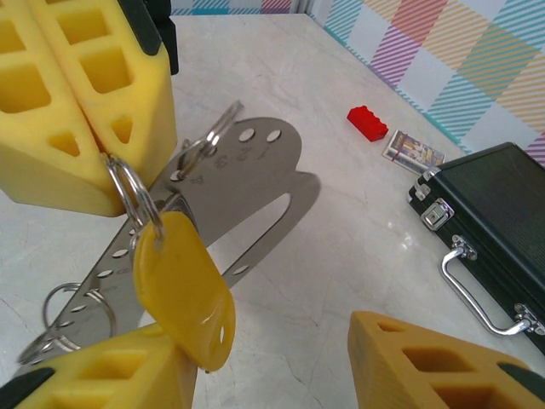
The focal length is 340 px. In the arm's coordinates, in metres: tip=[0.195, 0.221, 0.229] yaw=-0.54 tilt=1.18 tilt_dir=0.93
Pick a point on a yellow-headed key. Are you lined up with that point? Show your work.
Yellow-headed key: at (183, 291)
Spot straight below the gripper: below the image
Gap right in the image ≈ -0.026 m
Gap up in the image ≈ 0.001 m
Image right, in the arm's axes = (cos(yaw), sin(yaw)) = (cos(-0.54), sin(-0.54)) = (0.858, -0.514)
Image up, in the arm's axes = (-sin(yaw), cos(yaw)) = (0.514, 0.858)
Move = gap right × image right + gap up × image up = -0.026 × (0.858, -0.514) + 0.001 × (0.514, 0.858) = (-0.022, 0.014) m
Target = tip + move = (0.195, 0.221) + (-0.022, 0.014) = (0.173, 0.235) m
Distance to move = √((-0.022)² + 0.014²) = 0.026 m
Lined up (within 0.02 m)? 0.026 ≥ 0.02, so no
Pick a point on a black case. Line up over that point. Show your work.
Black case: at (494, 196)
Spot straight below the gripper: below the image
Gap right in the image ≈ 0.320 m
Gap up in the image ≈ 0.243 m
Image right, in the arm's axes = (cos(yaw), sin(yaw)) = (cos(-0.54), sin(-0.54)) = (0.858, -0.514)
Image up, in the arm's axes = (-sin(yaw), cos(yaw)) = (0.514, 0.858)
Move = gap right × image right + gap up × image up = 0.320 × (0.858, -0.514) + 0.243 × (0.514, 0.858) = (0.399, 0.044) m
Target = tip + move = (0.195, 0.221) + (0.399, 0.044) = (0.594, 0.265) m
Distance to move = √(0.399² + 0.044²) = 0.401 m
Lined up already (within 0.02 m)? 0.401 ≥ 0.02, so no
